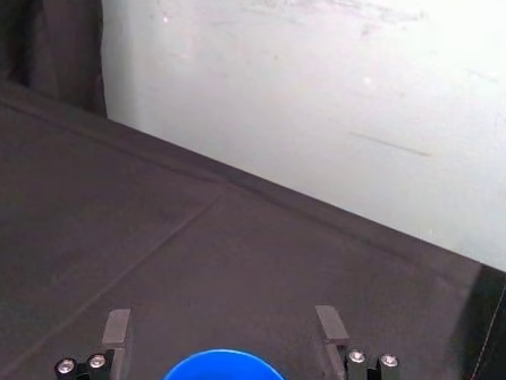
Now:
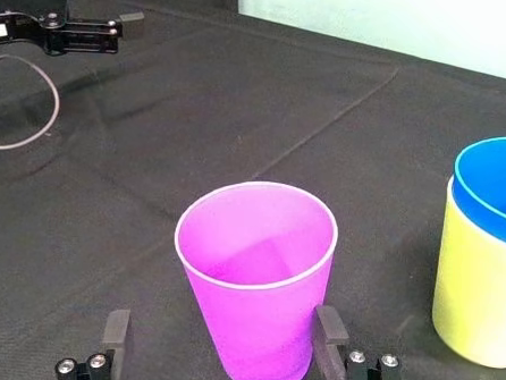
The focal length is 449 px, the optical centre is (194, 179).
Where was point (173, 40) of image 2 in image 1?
[20, 147]
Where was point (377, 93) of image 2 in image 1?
[199, 217]
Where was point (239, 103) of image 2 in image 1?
[67, 231]
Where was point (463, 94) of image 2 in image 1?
[273, 218]
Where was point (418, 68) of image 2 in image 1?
[241, 186]
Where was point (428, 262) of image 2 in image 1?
out of view
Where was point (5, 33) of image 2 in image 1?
out of view
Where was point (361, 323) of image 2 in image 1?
out of view
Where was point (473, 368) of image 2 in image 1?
out of view
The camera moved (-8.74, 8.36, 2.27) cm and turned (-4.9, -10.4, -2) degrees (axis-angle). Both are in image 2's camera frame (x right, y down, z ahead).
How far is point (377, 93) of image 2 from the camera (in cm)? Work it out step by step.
Same point in image 1: (199, 217)
Lens distortion: small
Without the rotation = (199, 217) rotated by (4.9, 10.4, 2) degrees = (281, 180)
Parallax in x = 281 - 377 = -96 px
Pixels from centre = 281 - 194 = 87 px
Depth = (focal length · move right - pixels from centre · move ahead) / parallax = (449 · (-8.74) - 87 · 2.27) / (-96) = (-3924.26 - 197.49) / (-96) = -4121.75 / (-96) = 42.9 cm
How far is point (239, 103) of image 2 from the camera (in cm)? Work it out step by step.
Same point in image 1: (67, 231)
Lens distortion: small
Without the rotation = (67, 231) rotated by (4.9, 10.4, 2) degrees = (151, 188)
Parallax in x = 151 - 239 = -88 px
Pixels from centre = 151 - 194 = -43 px
Depth = (focal length · move right - pixels from centre · move ahead) / parallax = (449 · (-8.74) - (-43) · 2.27) / (-88) = (-3924.26 - (-97.61)) / (-88) = -3826.65 / (-88) = 43.5 cm
